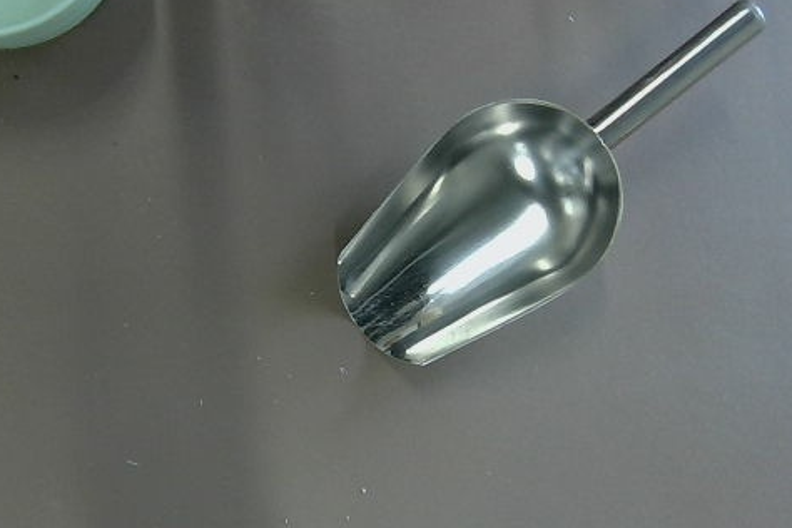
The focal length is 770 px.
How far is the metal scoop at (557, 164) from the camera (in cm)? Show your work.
Real size ≈ 24.0 cm
Opposite edges: (366, 335), (743, 0)
Size in the image = √((743 - 366)² + (335 - 0)²) = 504 px
Depth = focal length · real size / size in the image = 770 · 24.0 / 504 = 36.7 cm
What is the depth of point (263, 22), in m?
0.42
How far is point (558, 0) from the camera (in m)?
0.42
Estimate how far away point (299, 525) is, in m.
0.40
